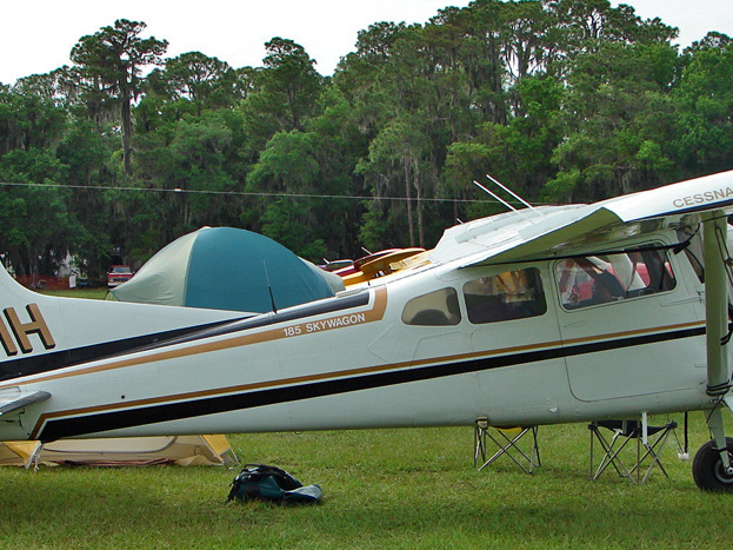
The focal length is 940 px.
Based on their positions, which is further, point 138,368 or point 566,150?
point 566,150

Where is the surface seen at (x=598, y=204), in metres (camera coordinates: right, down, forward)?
(1.68, -0.51, 6.77)

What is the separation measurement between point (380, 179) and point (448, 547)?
6249 centimetres

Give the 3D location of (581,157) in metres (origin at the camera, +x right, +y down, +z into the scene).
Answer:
(13.38, -7.30, 58.12)

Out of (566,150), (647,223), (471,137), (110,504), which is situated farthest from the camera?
(471,137)

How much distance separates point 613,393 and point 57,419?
173 inches

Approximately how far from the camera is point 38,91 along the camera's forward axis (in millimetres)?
77291

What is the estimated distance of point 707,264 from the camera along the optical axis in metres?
7.07

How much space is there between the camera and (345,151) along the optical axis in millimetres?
73738

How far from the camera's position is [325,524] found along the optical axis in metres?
7.12

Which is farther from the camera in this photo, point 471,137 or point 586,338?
point 471,137

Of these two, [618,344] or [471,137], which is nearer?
[618,344]

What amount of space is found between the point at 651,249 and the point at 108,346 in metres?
4.39

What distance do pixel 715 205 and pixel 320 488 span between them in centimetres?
426

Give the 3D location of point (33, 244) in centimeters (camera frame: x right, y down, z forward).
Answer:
(-2365, -214, 6754)

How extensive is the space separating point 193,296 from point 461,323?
13690 mm

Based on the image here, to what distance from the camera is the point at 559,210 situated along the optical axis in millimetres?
7542

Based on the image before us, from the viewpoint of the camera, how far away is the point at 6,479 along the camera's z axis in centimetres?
897

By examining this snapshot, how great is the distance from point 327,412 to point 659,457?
14.7 ft

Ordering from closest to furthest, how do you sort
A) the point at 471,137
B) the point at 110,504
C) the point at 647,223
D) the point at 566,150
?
the point at 647,223 → the point at 110,504 → the point at 566,150 → the point at 471,137

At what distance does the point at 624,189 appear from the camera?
53.0 meters

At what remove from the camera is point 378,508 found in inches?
307

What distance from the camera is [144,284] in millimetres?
20890
